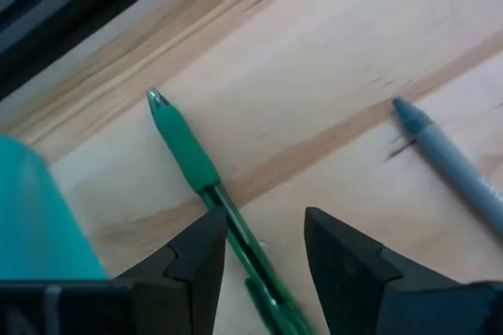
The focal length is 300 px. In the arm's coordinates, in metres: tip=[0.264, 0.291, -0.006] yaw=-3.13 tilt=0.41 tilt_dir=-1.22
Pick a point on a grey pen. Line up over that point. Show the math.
Grey pen: at (464, 181)
Where the gripper would land: (271, 219)
Gap right in the picture ≈ 0.069 m
Gap up in the picture ≈ 0.014 m
Picture right, in the arm's axes = (cos(yaw), sin(yaw)) = (cos(-3.13), sin(-3.13)) = (-1.000, -0.012)
Picture up, in the arm's axes = (-sin(yaw), cos(yaw)) = (0.012, -1.000)
Move = gap right × picture right + gap up × picture up = 0.069 × (-1.000, -0.012) + 0.014 × (0.012, -1.000) = (-0.069, -0.015) m
Goal = tip + move = (0.264, 0.291) + (-0.069, -0.015) = (0.195, 0.276) m
Length of the move = √((-0.069)² + (-0.015)²) = 0.071 m
Lined up before the move (within 0.02 m)? 0.071 ≥ 0.02, so no
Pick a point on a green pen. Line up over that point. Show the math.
Green pen: at (186, 148)
Where the gripper would land: (271, 219)
Gap right in the picture ≈ -0.032 m
Gap up in the picture ≈ 0.028 m
Picture right, in the arm's axes = (cos(yaw), sin(yaw)) = (cos(-3.13), sin(-3.13)) = (-1.000, -0.012)
Picture up, in the arm's axes = (-sin(yaw), cos(yaw)) = (0.012, -1.000)
Move = gap right × picture right + gap up × picture up = -0.032 × (-1.000, -0.012) + 0.028 × (0.012, -1.000) = (0.032, -0.028) m
Goal = tip + move = (0.264, 0.291) + (0.032, -0.028) = (0.296, 0.263) m
Length of the move = √(0.032² + (-0.028)²) = 0.043 m
Lined up before the move (within 0.02 m)? 0.043 ≥ 0.02, so no
